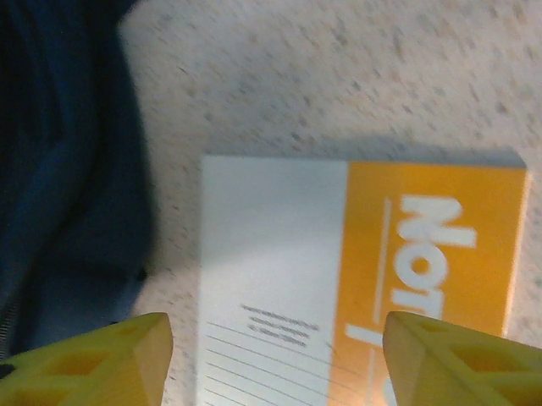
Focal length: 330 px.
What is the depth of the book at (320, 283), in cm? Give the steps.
True size ≈ 14.1 cm
Endpoints: (200, 280), (512, 290)
Size in the image = sqrt((512 - 200)^2 + (290 - 280)^2) = 312 px
Distance from the camera = focal length * true size / size in the image = 330 * 14.1 / 312 = 14.9 cm
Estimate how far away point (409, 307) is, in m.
0.132
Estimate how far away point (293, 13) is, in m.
0.144
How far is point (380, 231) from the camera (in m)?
0.135
